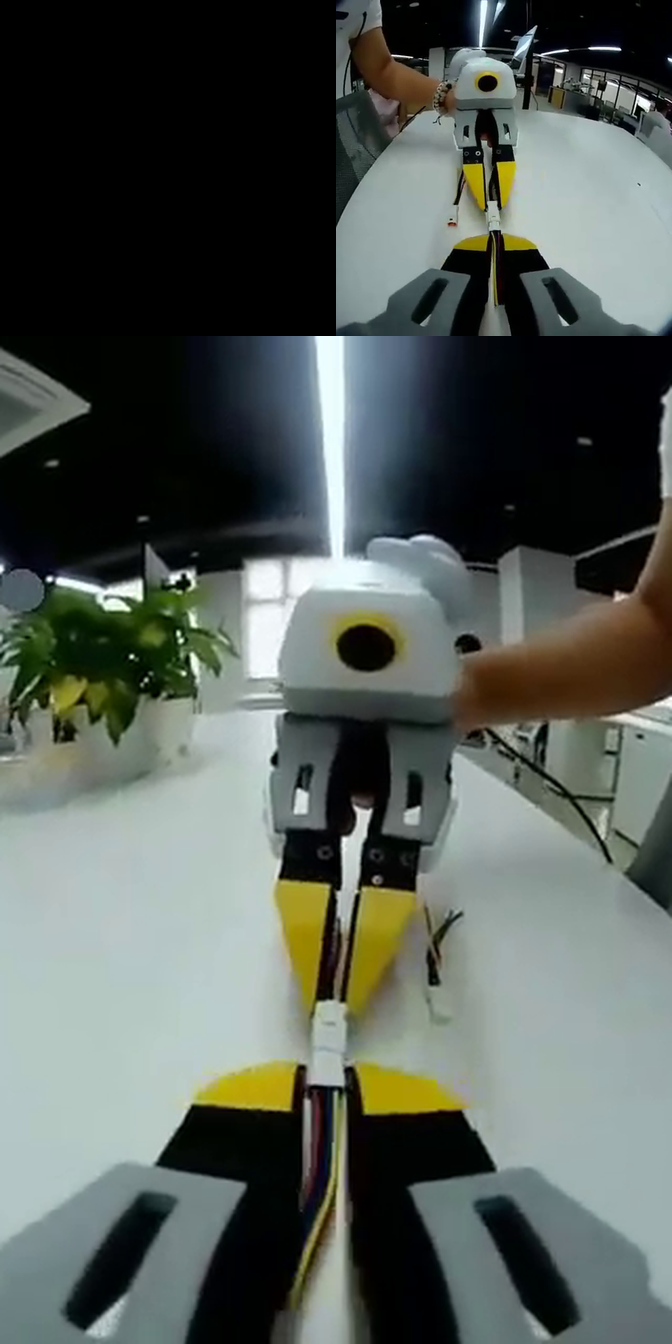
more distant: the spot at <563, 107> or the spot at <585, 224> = The spot at <563, 107>
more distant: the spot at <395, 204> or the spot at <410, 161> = The spot at <410, 161>
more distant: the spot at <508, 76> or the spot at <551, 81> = The spot at <551, 81>
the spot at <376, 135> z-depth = 25.0 cm
